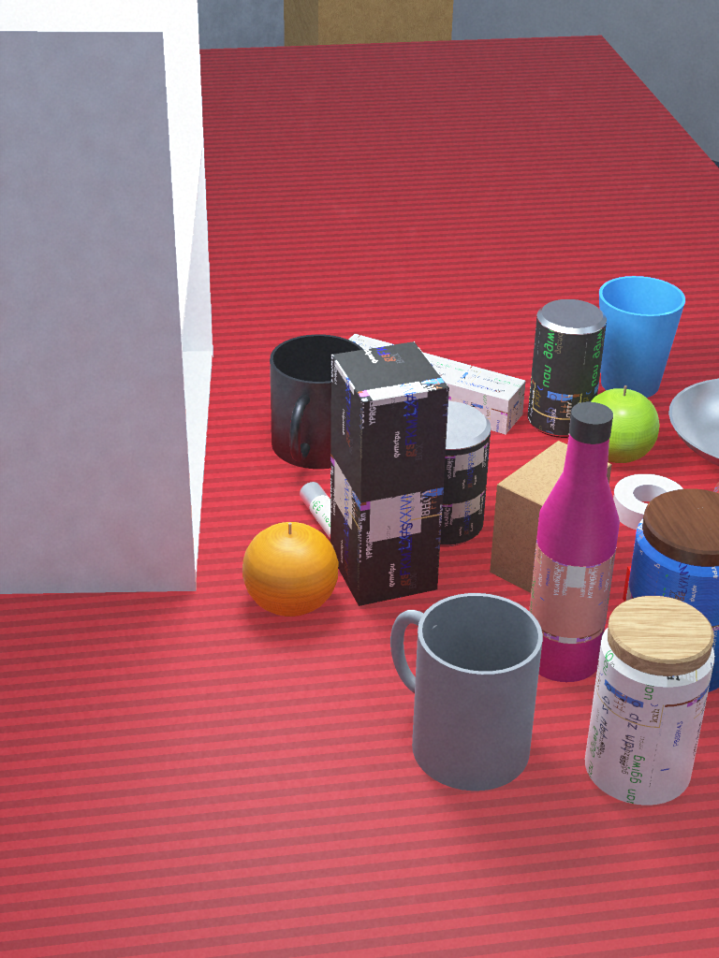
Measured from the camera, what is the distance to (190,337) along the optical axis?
157.5 centimetres

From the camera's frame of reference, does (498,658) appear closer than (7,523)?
Yes

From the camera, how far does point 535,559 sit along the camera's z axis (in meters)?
1.145

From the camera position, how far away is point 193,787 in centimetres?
108.2

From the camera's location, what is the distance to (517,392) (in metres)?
1.468

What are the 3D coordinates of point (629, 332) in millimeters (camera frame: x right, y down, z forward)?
(267, -145, 1482)

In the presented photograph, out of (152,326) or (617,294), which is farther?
(617,294)

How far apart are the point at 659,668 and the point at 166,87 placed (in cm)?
51.3

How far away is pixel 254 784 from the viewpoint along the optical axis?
1.085 meters

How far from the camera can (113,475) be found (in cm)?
119.6

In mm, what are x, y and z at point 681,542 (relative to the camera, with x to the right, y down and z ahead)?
(235, 46, 1096)

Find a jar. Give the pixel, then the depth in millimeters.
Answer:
(649, 700), 1011 millimeters

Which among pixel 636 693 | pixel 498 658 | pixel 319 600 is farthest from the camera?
pixel 319 600

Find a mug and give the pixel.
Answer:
(303, 399)

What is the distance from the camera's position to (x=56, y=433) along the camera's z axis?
46.12 inches

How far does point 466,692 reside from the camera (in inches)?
40.59

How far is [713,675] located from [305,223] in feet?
3.011

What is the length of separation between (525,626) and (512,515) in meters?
0.181

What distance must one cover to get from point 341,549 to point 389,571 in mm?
54
